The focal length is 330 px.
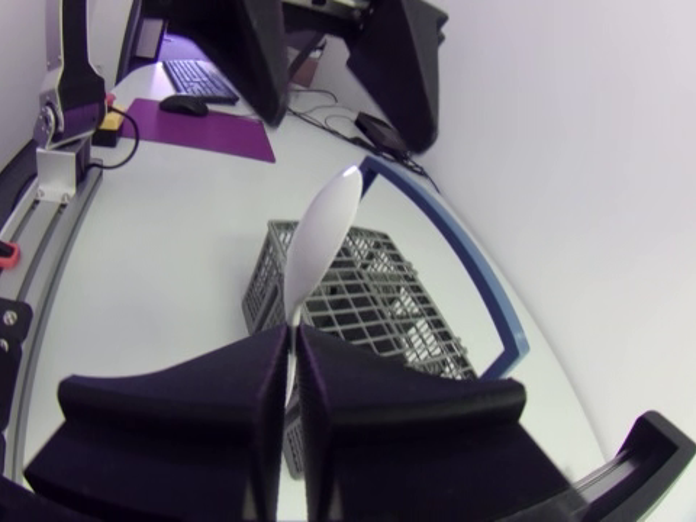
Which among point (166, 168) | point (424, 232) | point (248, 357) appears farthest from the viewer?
point (424, 232)

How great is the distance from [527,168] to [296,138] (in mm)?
618

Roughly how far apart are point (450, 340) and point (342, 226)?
0.231 m

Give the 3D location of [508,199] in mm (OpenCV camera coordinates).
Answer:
(432, -155, 795)

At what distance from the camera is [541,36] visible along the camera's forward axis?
638mm

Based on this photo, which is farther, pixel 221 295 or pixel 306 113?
pixel 306 113

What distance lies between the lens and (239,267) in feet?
1.325

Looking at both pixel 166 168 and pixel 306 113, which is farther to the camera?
pixel 306 113

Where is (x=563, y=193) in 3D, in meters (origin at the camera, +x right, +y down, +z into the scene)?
(0.519, -0.148, 0.651)

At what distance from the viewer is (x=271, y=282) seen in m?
0.291

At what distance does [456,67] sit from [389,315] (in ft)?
3.351

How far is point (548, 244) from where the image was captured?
68.5 centimetres

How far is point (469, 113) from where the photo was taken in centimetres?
90.5

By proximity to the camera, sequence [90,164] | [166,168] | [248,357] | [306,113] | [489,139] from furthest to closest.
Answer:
[306,113]
[489,139]
[166,168]
[90,164]
[248,357]

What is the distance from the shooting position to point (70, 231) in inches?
10.67

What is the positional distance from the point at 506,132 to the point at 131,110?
3.147ft

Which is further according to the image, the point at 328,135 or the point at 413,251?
the point at 328,135

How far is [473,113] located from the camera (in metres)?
0.892

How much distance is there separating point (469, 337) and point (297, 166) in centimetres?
49.2

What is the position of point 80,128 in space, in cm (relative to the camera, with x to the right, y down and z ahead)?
(-29.6, -15.0, 25.7)

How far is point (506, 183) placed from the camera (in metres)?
0.798

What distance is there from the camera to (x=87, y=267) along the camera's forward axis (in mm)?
284

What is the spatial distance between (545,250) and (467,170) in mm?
351
